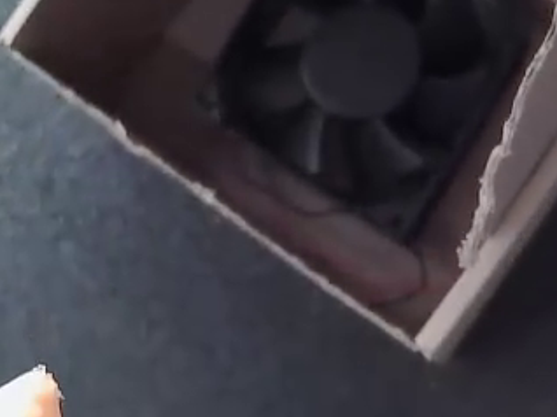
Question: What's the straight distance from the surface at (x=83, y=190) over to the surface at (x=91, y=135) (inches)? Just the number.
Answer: 0.9

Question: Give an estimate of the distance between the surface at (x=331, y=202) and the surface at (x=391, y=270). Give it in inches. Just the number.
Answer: 1.3

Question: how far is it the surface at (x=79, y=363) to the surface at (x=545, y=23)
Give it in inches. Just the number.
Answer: 8.9

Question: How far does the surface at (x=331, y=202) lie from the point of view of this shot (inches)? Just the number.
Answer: 14.3

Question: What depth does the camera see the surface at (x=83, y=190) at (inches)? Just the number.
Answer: 15.4

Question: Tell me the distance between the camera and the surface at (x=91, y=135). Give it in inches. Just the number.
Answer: 15.5

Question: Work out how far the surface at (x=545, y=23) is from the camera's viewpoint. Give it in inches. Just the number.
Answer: 13.6

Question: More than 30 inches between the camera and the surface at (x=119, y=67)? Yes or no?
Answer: no

